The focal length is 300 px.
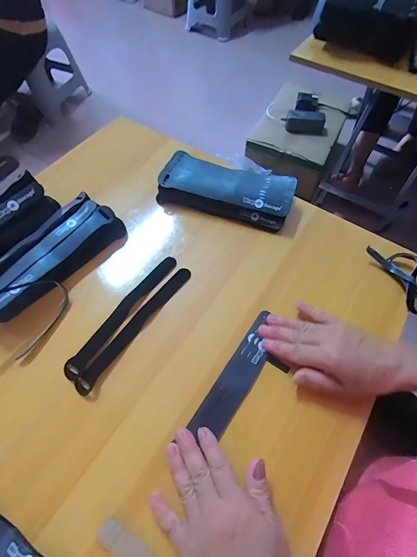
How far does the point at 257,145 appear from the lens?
40.95 inches

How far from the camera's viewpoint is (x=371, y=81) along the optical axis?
25.63 inches

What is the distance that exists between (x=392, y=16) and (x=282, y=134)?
0.437 metres

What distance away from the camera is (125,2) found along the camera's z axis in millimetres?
2062

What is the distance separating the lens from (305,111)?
3.472ft

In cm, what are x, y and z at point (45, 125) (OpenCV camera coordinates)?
(-75.5, -70.9, 138.1)

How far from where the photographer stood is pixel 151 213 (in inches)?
20.03

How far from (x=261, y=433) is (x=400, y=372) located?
0.162m

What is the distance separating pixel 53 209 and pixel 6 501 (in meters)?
0.345

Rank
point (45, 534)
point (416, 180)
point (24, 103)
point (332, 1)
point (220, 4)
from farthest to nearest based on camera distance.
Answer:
1. point (220, 4)
2. point (24, 103)
3. point (416, 180)
4. point (332, 1)
5. point (45, 534)

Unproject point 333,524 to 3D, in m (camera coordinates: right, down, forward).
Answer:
(0.121, 0.238, 0.289)

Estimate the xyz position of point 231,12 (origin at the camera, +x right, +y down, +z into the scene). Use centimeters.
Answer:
(13.6, -155.7, 174.6)

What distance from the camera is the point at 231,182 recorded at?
1.497 feet

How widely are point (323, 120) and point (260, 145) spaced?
0.231 metres

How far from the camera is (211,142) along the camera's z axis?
5.545 feet

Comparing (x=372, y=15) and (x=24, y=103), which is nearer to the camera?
(x=372, y=15)

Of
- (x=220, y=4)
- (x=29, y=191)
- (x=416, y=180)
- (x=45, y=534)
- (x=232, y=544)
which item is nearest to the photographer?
(x=232, y=544)

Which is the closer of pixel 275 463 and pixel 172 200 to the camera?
pixel 275 463

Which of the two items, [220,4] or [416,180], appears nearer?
[416,180]

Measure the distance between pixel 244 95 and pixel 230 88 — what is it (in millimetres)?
100

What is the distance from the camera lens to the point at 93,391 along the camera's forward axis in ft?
1.101

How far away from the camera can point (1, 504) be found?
11.26 inches

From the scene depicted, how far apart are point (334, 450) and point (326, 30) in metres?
0.898
